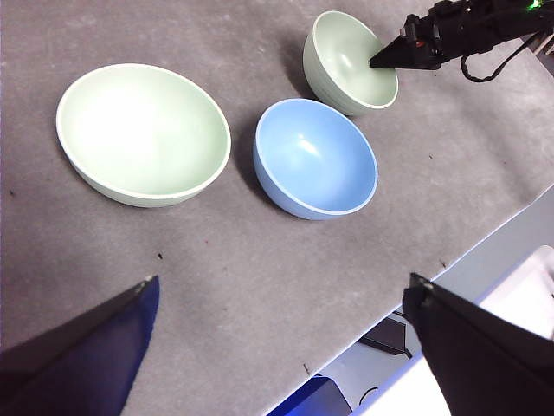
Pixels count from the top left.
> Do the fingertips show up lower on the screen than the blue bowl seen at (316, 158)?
Yes.
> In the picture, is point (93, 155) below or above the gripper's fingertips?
Point (93, 155) appears above the gripper's fingertips in the picture.
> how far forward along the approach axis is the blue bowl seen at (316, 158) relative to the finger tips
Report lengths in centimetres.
32.6 cm from the fingertips.
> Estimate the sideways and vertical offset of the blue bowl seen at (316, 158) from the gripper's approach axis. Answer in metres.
The alignment correction needed for the blue bowl seen at (316, 158) in the gripper frame is 0.037 m right and 0.031 m down.
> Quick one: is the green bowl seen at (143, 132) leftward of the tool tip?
Yes
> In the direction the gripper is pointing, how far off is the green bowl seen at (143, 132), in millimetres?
The green bowl seen at (143, 132) is 264 mm ahead.
